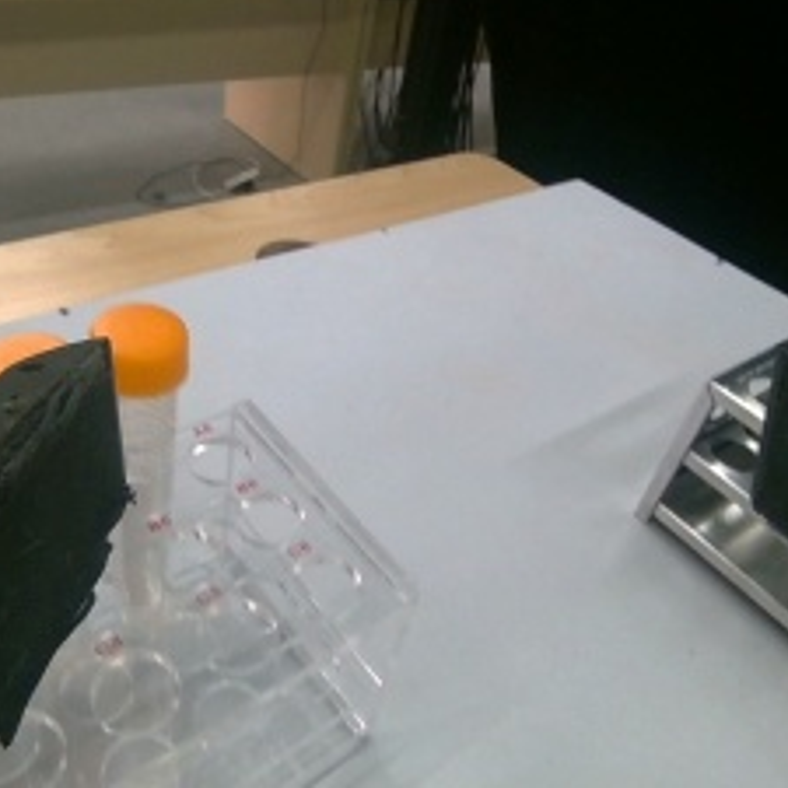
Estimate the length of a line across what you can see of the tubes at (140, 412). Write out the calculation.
Physical span ≈ 6.8 cm
Edge pixels: (140, 306), (140, 607)
Span in pixels = 607 − 306 = 301 px
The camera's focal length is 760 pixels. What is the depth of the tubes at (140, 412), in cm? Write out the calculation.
Depth = focal length × physical span / span in pixels = 760 × 6.8 / 301 = 17.2 cm
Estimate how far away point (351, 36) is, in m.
1.706
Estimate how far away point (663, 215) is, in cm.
123.2
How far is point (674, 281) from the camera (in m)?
0.479
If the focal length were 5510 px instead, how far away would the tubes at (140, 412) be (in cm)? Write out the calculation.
Depth = focal length × physical span / span in pixels = 5510 × 6.8 / 301 = 124.5 cm
